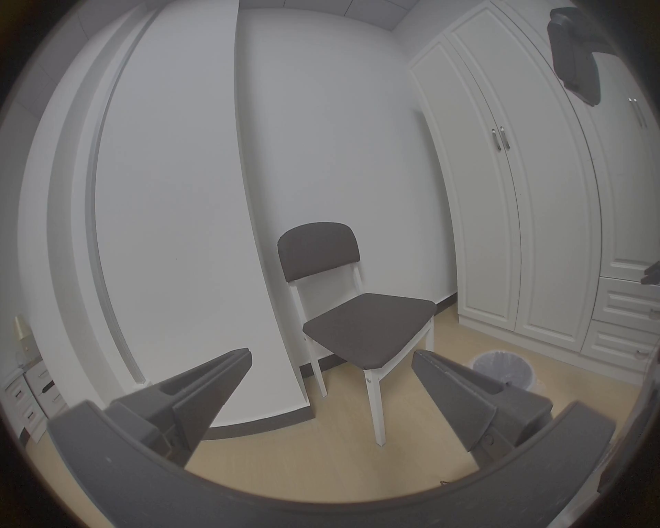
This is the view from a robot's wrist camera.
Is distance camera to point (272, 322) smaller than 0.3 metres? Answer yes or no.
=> no
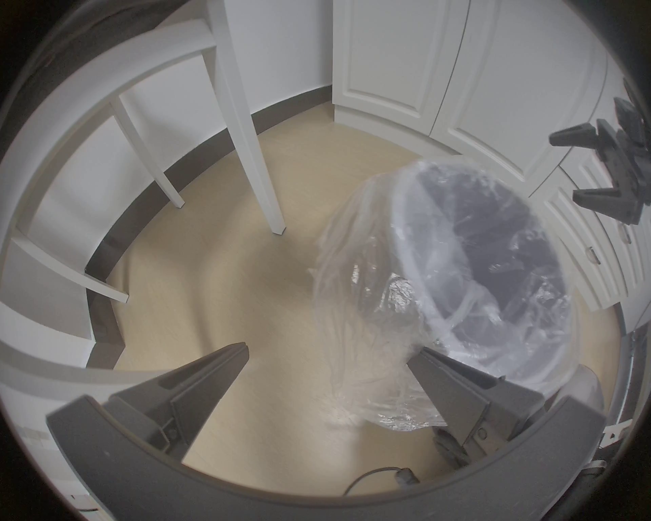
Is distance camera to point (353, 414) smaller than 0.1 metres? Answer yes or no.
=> no
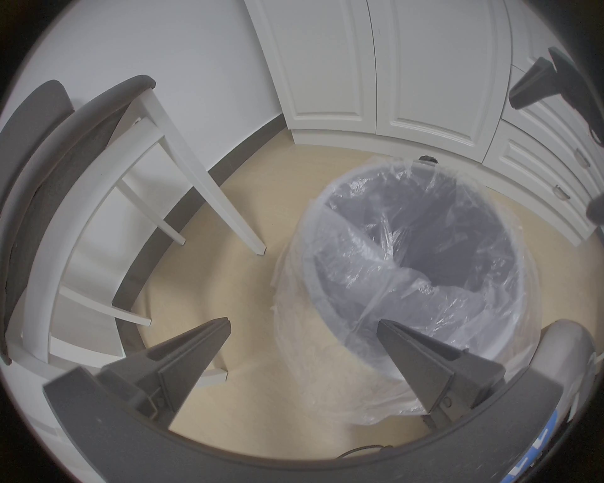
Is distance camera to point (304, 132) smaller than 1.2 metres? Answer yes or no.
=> yes
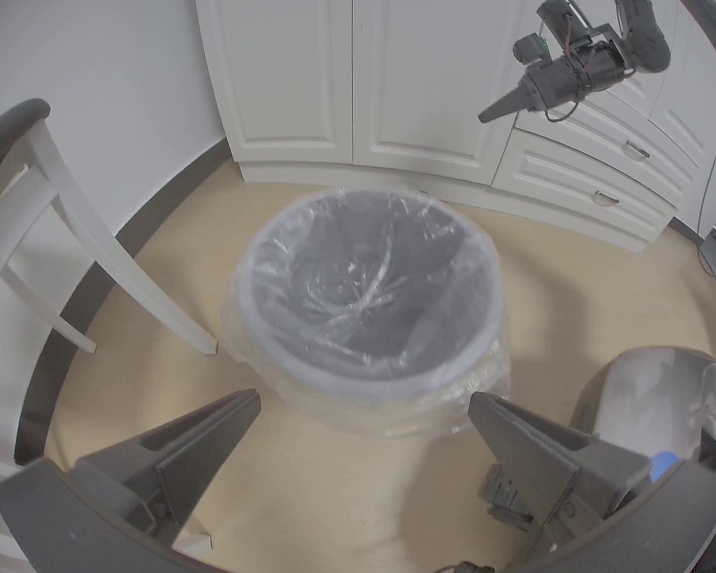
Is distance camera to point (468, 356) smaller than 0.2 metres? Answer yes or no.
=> yes
